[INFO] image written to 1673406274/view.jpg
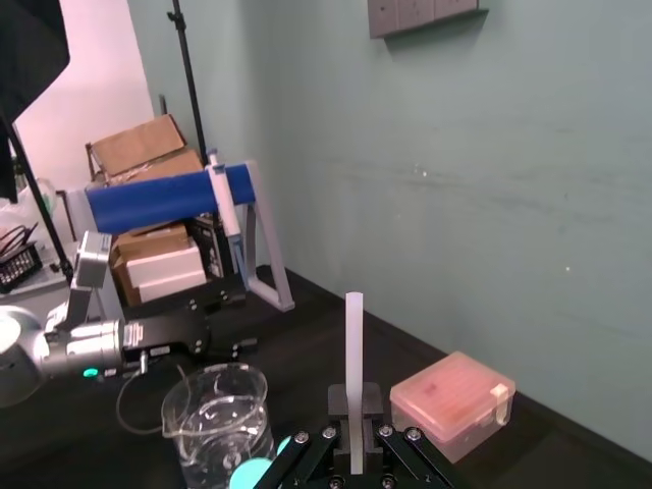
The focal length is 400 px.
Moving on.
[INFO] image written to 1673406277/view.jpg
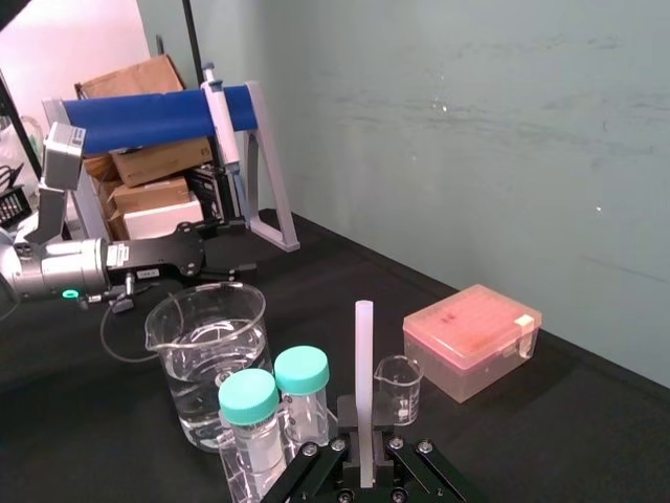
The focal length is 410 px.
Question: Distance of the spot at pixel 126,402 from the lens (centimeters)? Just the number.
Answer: 41

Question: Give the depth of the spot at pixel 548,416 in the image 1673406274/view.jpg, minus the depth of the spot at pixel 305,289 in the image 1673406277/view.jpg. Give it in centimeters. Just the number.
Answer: -14

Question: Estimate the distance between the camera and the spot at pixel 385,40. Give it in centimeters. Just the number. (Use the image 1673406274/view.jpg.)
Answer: 88

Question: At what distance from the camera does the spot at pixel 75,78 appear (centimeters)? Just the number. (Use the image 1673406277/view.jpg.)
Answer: 218

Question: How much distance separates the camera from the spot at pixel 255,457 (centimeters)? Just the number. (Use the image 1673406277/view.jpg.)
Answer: 25

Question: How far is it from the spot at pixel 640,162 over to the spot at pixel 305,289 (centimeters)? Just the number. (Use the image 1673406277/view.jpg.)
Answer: 51

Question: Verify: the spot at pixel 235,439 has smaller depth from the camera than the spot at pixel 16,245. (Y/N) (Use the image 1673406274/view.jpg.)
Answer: Y

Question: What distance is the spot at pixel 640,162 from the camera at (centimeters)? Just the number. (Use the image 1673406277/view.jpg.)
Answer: 58

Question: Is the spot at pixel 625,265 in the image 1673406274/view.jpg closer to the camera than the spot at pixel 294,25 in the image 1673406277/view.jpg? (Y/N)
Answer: Y

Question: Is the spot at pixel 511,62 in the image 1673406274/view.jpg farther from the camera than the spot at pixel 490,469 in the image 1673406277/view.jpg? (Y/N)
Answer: Y

